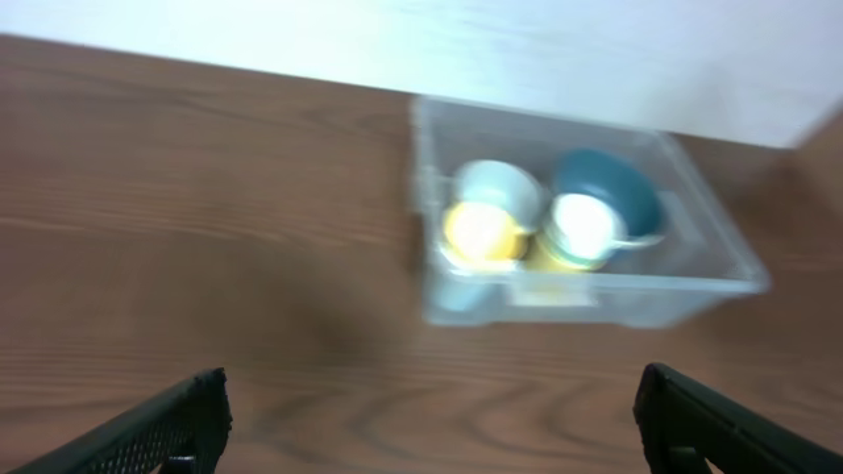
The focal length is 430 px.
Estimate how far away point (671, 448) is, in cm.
8.3
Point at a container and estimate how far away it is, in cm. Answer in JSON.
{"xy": [663, 282], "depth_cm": 46.4}
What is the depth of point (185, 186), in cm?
54.2
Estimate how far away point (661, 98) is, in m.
0.808
